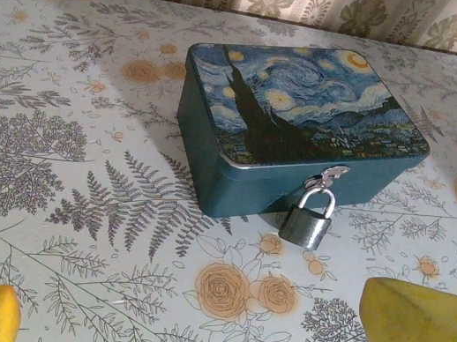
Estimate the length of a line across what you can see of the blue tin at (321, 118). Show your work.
Real size ~ 19.0 cm
Edges: (181, 133), (404, 110)
Size in pixels = sqrt((404 - 181)**2 + (133 - 110)**2) = 224 px
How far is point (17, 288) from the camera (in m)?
0.223
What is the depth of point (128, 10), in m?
0.432
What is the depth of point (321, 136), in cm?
24.8
